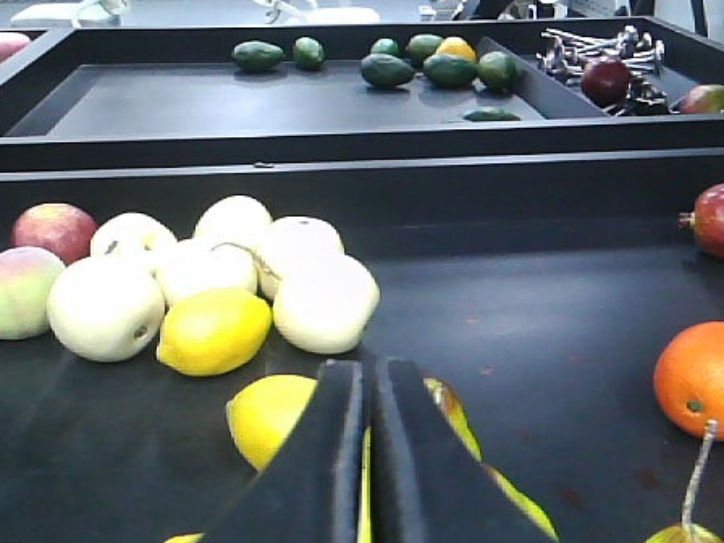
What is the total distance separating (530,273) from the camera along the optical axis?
781 millimetres

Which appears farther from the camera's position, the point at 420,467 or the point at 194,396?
the point at 194,396

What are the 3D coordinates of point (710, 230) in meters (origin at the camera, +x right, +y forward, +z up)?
(0.338, 0.781, 0.040)

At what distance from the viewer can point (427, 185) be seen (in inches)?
33.92

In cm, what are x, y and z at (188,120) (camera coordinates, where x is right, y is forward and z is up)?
(-26.9, 122.8, 23.4)

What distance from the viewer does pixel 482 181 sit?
0.866m

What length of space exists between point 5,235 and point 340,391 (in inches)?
32.80

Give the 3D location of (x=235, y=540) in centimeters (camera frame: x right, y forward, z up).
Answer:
(-1.1, 7.4, -2.4)

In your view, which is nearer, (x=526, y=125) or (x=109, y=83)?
(x=526, y=125)

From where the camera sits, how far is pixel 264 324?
63.2 centimetres

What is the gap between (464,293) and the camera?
74.6 cm

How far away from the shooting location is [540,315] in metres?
0.709

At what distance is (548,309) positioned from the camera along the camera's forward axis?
71.8 centimetres

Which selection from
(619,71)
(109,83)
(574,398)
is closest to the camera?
(574,398)

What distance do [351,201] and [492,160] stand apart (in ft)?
0.519

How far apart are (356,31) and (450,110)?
410 millimetres

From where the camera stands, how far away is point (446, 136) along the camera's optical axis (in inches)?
37.32

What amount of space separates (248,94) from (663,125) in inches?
27.59

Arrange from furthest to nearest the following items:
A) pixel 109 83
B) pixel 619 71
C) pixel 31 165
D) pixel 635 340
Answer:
pixel 109 83 > pixel 619 71 > pixel 31 165 > pixel 635 340

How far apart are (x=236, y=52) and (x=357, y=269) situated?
38.23 inches

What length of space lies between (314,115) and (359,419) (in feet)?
3.904

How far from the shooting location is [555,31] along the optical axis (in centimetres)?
161.3

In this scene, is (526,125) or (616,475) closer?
(616,475)
